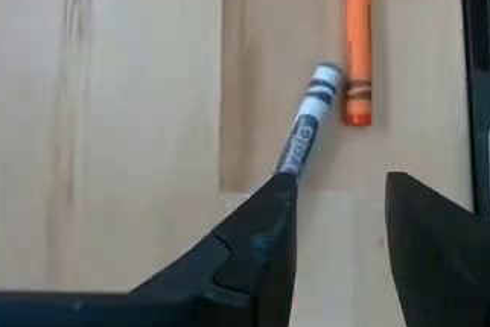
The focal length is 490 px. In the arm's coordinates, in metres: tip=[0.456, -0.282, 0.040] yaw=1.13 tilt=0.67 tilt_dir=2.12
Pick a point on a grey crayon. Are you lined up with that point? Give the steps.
Grey crayon: pixel (306, 123)
Going straight down, the gripper lands at: (278, 201)
Offset right in the picture ≈ 0.007 m
Offset up in the picture ≈ 0.023 m
Picture right, in the arm's axes = (cos(yaw), sin(yaw)) = (cos(1.13), sin(1.13)) = (0.427, 0.904)
Picture up, in the arm's axes = (-sin(yaw), cos(yaw)) = (-0.904, 0.427)
Move = offset right · picture right + offset up · picture up = 0.007 · (0.427, 0.904) + 0.023 · (-0.904, 0.427) = (-0.018, 0.016) m
Target = tip + move = (0.456, -0.282) + (-0.018, 0.016) = (0.438, -0.266) m
Distance to move = √((-0.018)² + 0.016²) = 0.024 m
Lined up (within 0.02 m)? 0.024 ≥ 0.02, so no
